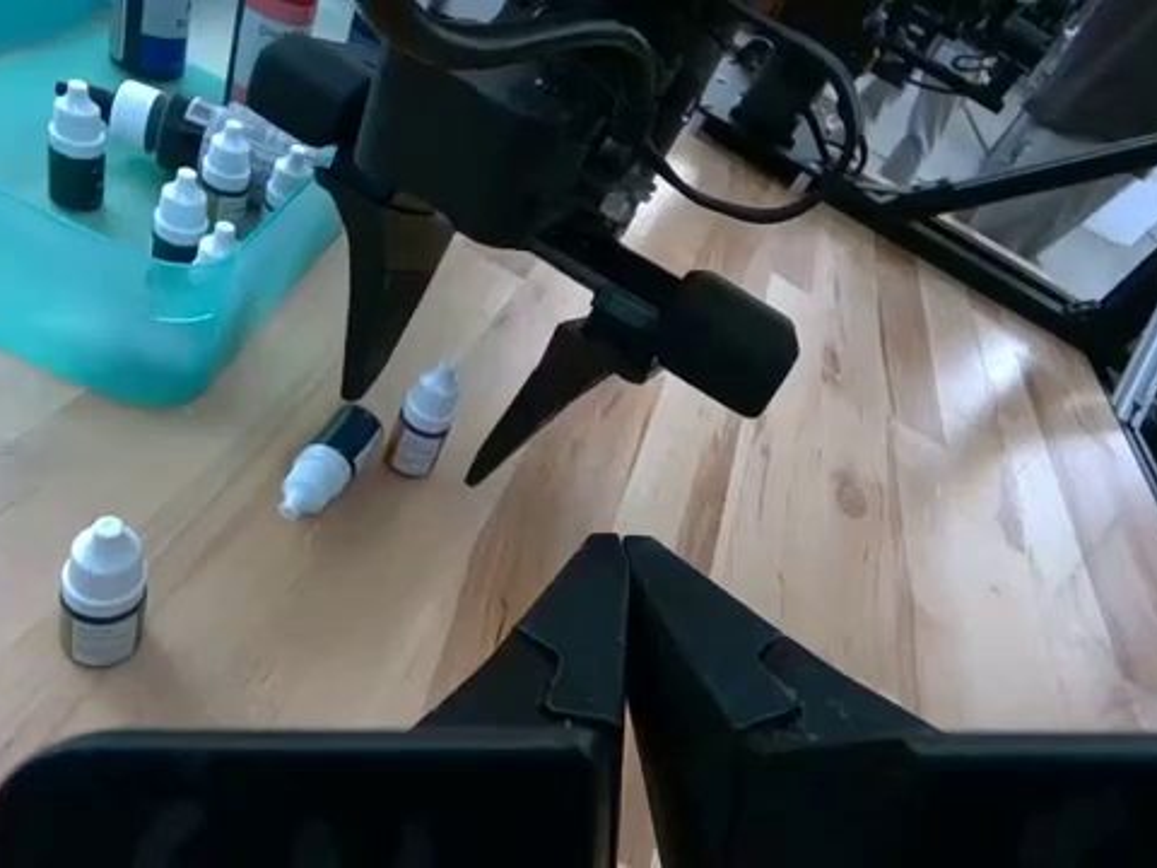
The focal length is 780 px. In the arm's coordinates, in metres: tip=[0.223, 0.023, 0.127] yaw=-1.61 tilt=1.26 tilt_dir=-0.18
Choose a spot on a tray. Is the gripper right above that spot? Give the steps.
Tray: pixel (1, 266)
Spot straight below the gripper: below the picture
Gap right in the picture ≈ -0.153 m
Gap up in the picture ≈ 0.137 m
Picture right, in the arm's axes = (cos(yaw), sin(yaw)) = (cos(-1.61), sin(-1.61)) = (-0.039, -0.999)
Picture up, in the arm's axes = (-sin(yaw), cos(yaw)) = (0.999, -0.039)
Move = gap right × picture right + gap up × picture up = -0.153 × (-0.039, -0.999) + 0.137 × (0.999, -0.039) = (0.143, 0.148) m
New position = tip + move = (0.223, 0.023) + (0.143, 0.148) = (0.366, 0.171) m
Length of the move = √(0.143² + 0.148²) = 0.206 m
Lined up (within 0.02 m)? 0.206 ≥ 0.02, so no
